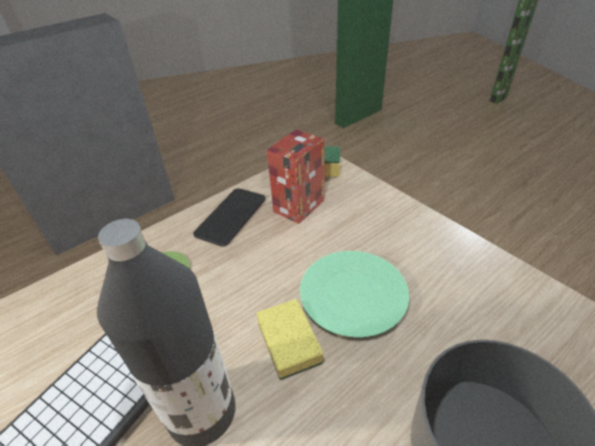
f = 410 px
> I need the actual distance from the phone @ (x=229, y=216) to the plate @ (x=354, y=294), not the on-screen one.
About 29.0 centimeters
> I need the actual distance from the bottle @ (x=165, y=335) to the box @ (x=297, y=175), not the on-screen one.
About 41.2 centimeters
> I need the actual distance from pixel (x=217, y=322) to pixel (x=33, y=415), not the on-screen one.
About 24.9 centimeters
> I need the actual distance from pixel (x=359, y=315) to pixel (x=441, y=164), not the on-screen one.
About 192.4 centimeters
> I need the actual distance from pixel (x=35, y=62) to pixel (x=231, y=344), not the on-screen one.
About 144.3 centimeters
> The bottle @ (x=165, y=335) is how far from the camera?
About 33.3 centimeters
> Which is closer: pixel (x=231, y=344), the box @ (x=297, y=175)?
Pixel (x=231, y=344)
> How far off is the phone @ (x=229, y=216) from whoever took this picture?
About 77.8 centimeters
